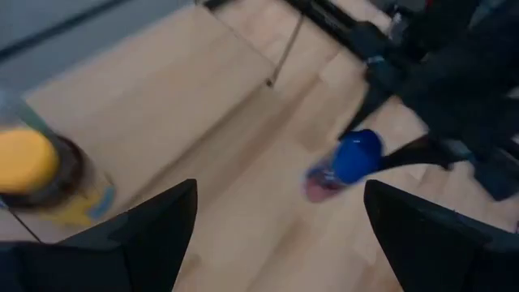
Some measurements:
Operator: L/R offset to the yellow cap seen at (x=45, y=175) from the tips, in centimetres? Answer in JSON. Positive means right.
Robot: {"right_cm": -17.6}
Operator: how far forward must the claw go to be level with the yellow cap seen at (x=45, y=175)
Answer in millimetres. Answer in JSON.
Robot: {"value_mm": 83}
